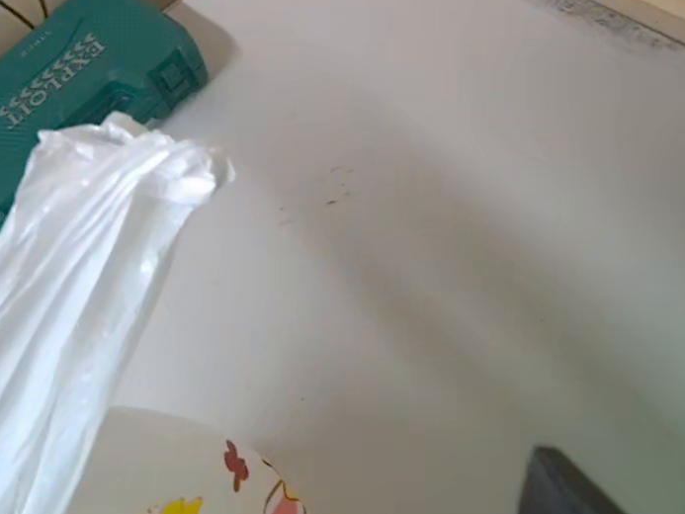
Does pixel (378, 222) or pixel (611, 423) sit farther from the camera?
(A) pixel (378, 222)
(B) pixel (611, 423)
(A) pixel (378, 222)
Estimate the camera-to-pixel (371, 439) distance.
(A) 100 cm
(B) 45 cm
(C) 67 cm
(B) 45 cm
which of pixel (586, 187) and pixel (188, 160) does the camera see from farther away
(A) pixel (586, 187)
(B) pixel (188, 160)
(A) pixel (586, 187)
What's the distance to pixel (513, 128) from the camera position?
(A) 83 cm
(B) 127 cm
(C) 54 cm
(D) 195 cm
(C) 54 cm
